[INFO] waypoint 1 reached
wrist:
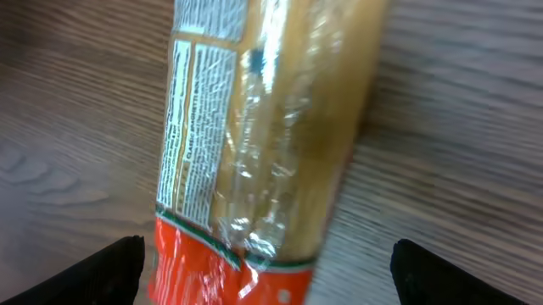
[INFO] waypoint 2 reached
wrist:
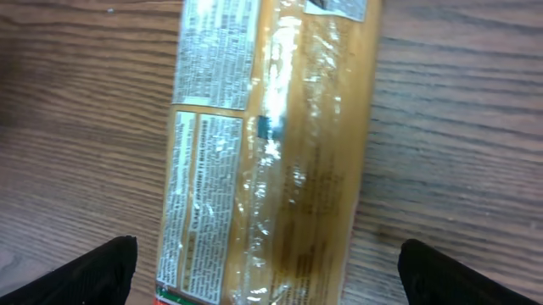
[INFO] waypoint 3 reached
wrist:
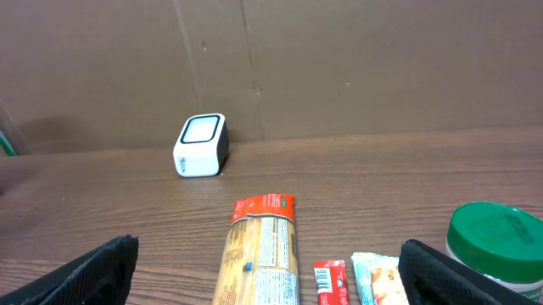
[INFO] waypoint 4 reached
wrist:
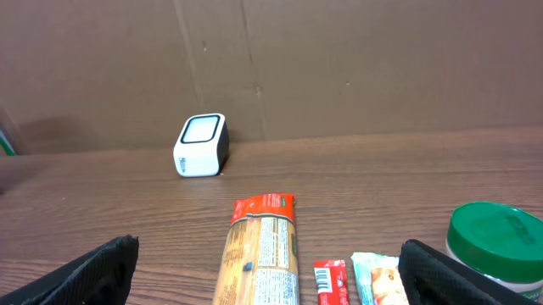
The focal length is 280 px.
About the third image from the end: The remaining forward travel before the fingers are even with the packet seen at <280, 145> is 0.020m.
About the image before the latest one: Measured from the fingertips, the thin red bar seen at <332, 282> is 0.214m away.
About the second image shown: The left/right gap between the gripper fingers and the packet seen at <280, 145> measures 0.004m right.
